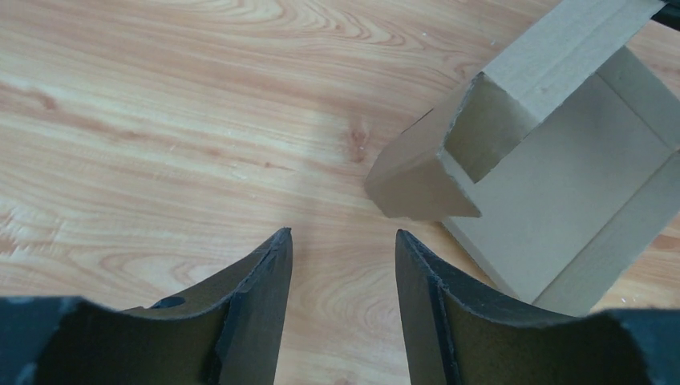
Using depth, how far is pixel <533, 72> from pixel <605, 211>? No need to be exact.
=> about 222 millimeters
Is pixel <605, 211> less than 500 millimeters away from where the picture was taken?
=> yes
Guess how far pixel <173, 53> is from the lens. No need to be exact.
=> about 249 millimeters
How far into the scene is pixel <122, 149>, counting from the camera? No need to be exact.
=> about 230 millimeters
the depth at pixel <533, 72>? No need to be exact.
=> about 131 millimeters
Say whether pixel <426, 154> sits closer to the lens than pixel <378, 125> does.
=> yes
